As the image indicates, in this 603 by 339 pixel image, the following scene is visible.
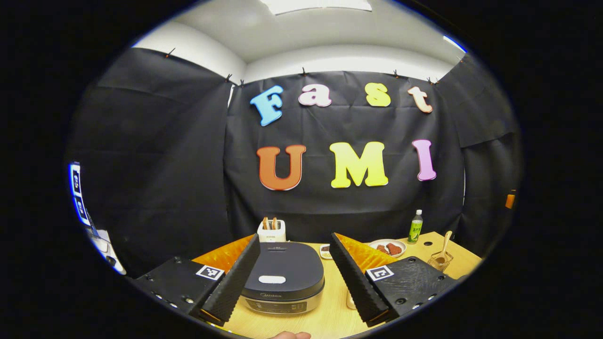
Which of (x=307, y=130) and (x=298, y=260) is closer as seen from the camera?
(x=298, y=260)

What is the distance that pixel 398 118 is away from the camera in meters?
0.833

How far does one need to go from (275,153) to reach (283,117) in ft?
0.965

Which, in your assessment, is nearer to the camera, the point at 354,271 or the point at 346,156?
the point at 354,271

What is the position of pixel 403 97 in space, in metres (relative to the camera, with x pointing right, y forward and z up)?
(0.790, 0.822, 0.647)

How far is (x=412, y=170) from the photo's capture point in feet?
2.544

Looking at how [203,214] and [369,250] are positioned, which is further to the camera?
[203,214]

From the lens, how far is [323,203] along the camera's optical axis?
88.3cm

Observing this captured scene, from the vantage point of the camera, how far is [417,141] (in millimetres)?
774

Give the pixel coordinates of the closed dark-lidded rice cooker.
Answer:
(282, 279)

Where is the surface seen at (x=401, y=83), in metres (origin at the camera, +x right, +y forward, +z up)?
(0.847, 0.830, 0.838)

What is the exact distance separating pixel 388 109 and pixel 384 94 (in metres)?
0.155

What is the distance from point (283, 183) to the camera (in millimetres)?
930

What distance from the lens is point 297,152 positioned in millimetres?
942

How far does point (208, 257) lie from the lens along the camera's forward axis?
0.081m

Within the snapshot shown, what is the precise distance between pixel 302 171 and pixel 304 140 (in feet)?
0.758

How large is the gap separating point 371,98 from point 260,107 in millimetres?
825

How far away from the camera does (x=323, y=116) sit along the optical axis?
94.2cm
